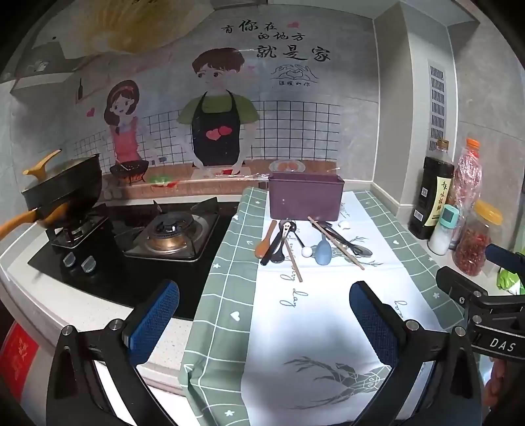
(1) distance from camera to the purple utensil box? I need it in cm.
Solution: That's 49.0 cm.
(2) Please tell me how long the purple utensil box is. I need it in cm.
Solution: Looks like 18.3 cm.
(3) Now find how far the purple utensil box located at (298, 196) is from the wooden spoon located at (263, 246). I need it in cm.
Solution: Straight line: 15.8 cm.
